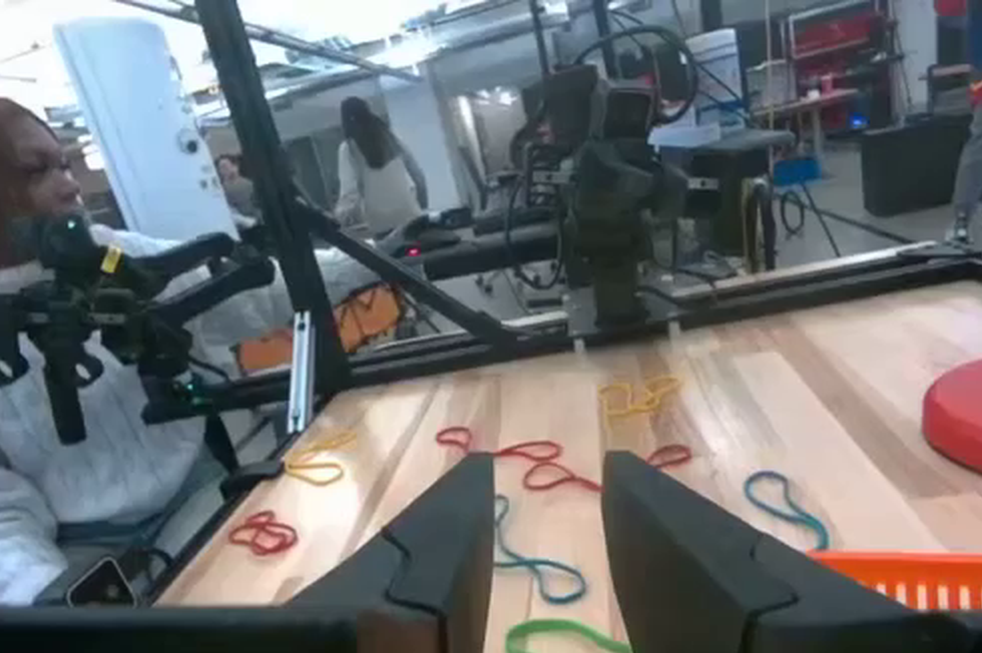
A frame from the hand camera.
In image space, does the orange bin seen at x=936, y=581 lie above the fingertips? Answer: no
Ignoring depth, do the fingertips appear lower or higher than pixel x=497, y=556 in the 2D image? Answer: higher
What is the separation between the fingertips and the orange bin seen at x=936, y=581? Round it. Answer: 23 cm
